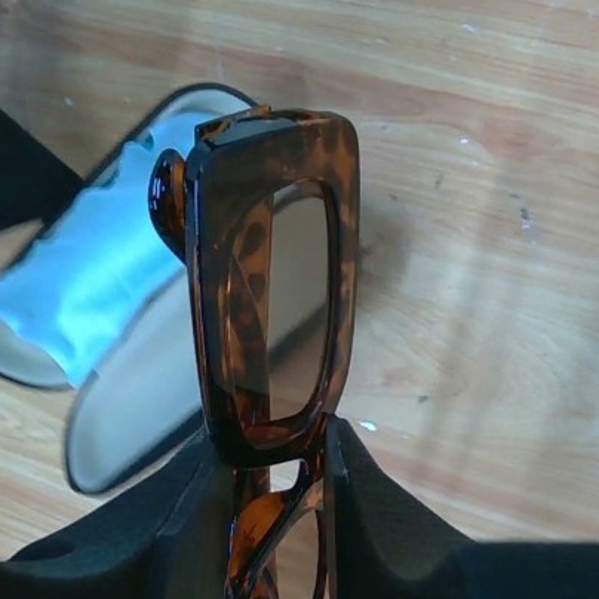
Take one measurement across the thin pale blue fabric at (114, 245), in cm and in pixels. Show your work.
Real span ≈ 4.5 cm
Endpoints: (71, 206), (160, 287)
Span in the image = √((160 − 71)² + (287 − 206)²) = 120 px
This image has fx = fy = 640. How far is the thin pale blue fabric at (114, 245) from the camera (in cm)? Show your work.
Distance from the camera = focal length × real span ÷ span in the image = 640 × 4.5 ÷ 120 = 24.0 cm
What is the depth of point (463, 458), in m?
0.26
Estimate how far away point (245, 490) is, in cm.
12.5
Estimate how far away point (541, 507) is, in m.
0.26
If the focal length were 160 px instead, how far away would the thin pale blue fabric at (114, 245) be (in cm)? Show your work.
Distance from the camera = focal length × real span ÷ span in the image = 160 × 4.5 ÷ 120 = 6.0 cm
